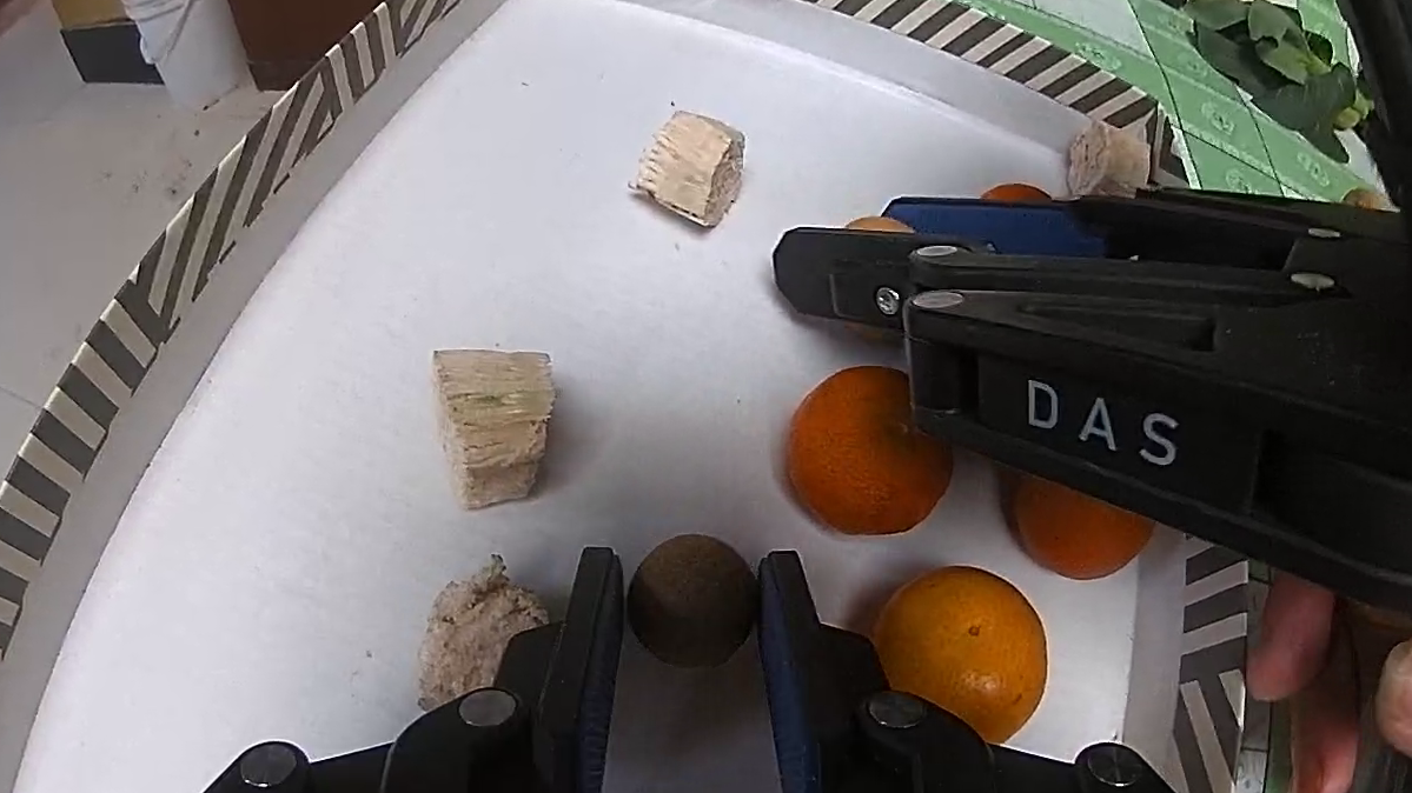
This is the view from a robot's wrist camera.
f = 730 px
Prompt: Which way do you tap the orange at (x=959, y=640), right or left in this view, to close the gap between it and the small dark brown round fruit at (x=690, y=592)?
Response: left

Prompt: To shift the view from the small dark brown round fruit at (x=690, y=592) toward the orange at (x=959, y=640), should the camera pan right or left?
Response: right

